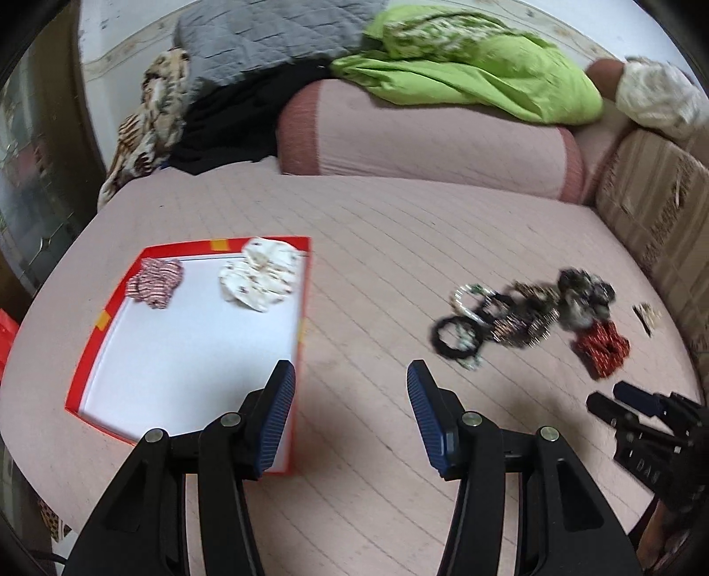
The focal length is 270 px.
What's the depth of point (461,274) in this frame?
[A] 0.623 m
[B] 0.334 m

B

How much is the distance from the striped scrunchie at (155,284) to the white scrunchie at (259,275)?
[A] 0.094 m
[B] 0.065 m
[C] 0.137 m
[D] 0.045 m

C

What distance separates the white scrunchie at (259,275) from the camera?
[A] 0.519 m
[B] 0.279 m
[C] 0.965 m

B

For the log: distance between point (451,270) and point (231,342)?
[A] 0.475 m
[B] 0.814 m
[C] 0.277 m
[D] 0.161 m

C

